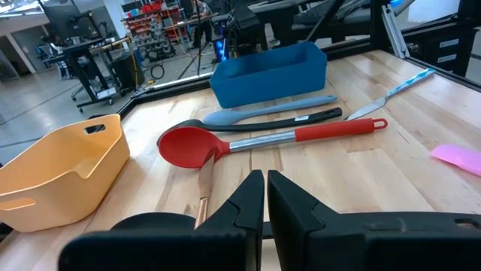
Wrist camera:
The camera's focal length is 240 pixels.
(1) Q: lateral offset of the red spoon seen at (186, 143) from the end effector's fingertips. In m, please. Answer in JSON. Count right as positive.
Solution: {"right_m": -0.100}
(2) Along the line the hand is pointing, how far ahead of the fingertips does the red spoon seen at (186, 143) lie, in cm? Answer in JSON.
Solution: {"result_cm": 25.9}
